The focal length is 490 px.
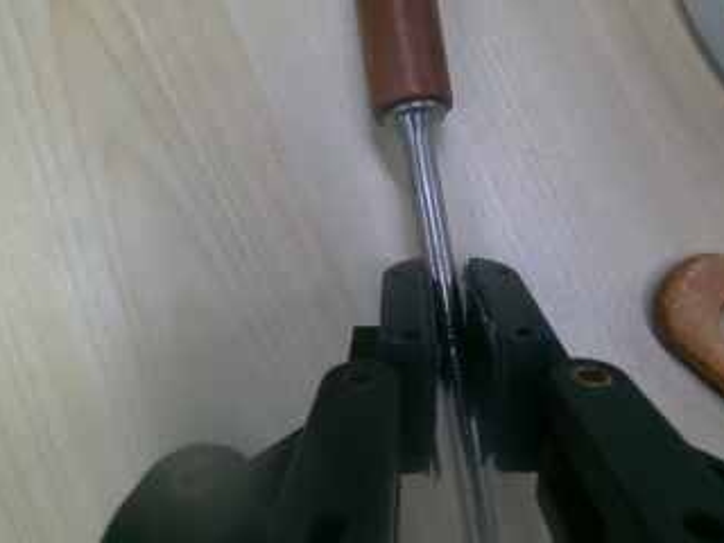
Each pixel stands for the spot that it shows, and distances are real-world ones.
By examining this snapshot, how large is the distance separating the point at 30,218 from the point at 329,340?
80mm

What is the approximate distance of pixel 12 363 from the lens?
125mm

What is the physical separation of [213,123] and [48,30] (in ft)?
0.161

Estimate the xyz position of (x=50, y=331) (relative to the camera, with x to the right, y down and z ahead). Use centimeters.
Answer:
(-7.5, 1.5, 12.4)

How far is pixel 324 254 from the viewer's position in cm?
11.7

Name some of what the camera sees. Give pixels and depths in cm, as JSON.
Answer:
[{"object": "thin metal shaft", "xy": [435, 227], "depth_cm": 9.3}, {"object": "red-brown wooden handle", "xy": [403, 53], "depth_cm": 10.1}]

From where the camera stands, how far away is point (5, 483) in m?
0.124

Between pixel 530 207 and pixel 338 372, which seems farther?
pixel 530 207

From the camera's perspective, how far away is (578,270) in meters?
0.109

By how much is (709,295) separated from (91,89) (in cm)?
15.1

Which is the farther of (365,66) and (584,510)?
(365,66)

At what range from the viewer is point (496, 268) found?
89 mm

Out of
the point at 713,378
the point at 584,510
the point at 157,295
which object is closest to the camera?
the point at 584,510

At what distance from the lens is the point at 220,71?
0.400 feet

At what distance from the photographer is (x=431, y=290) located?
88mm

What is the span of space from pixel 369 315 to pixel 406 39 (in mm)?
60

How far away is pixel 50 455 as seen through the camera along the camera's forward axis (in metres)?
0.123

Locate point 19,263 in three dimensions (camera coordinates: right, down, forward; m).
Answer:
(-0.083, -0.002, 0.126)
